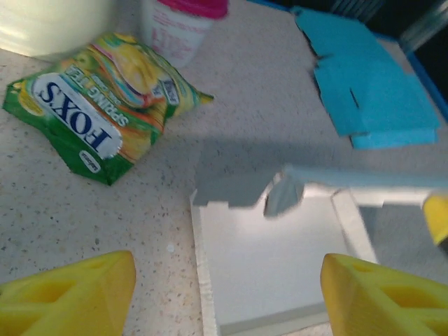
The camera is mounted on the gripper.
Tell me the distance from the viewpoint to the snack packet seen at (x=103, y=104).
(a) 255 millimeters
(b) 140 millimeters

a

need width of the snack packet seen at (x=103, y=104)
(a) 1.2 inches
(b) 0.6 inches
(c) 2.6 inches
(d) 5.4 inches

d

